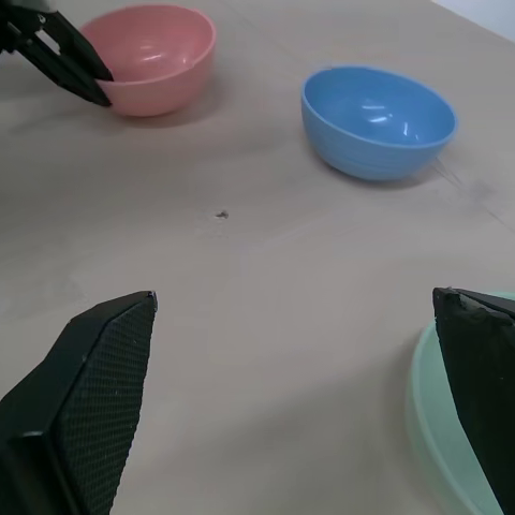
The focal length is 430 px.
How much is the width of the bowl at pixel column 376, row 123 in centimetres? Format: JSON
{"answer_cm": 12.8}
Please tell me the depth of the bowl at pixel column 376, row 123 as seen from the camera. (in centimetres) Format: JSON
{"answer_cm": 39.5}
